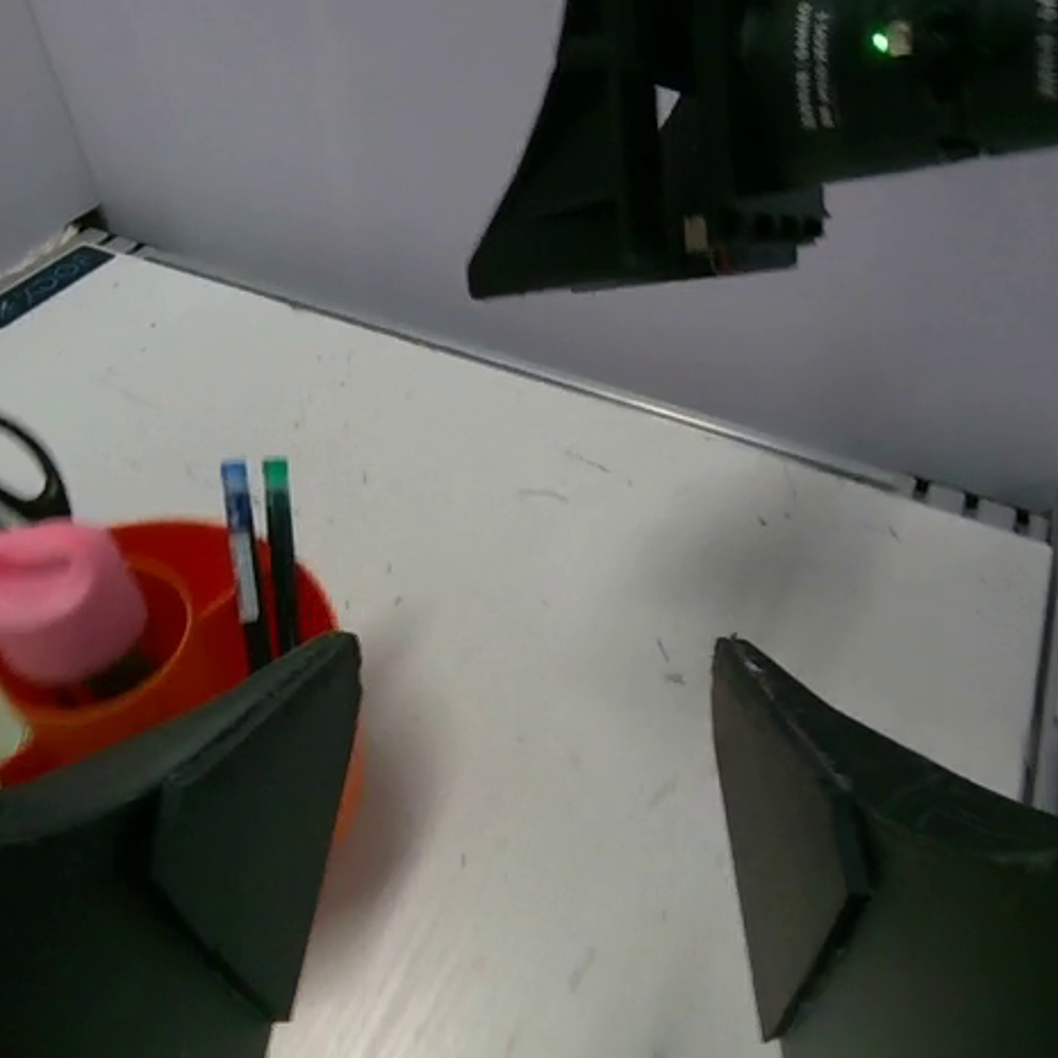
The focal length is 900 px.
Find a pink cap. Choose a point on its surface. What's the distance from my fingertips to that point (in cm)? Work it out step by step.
Where the fingertips would meet: at (530, 655), depth ≈ 14.9 cm
Pink cap: at (51, 592), depth ≈ 24.8 cm
Ahead = object depth - fingertip depth = 24.8 - 14.9 = 9.9 cm
Right of the fingertips ≈ -13.8 cm
Down from the fingertips ≈ -0.6 cm
Total distance = √(ahead² + right² + down²) = √(9.9² + (-13.8)² + (-0.6)²) = 17.0 cm
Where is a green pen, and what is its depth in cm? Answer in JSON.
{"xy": [278, 529], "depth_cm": 32.8}
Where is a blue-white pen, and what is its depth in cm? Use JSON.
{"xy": [240, 567], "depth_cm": 31.8}
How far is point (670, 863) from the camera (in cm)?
36.0
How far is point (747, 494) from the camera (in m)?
0.504
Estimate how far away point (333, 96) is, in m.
0.560
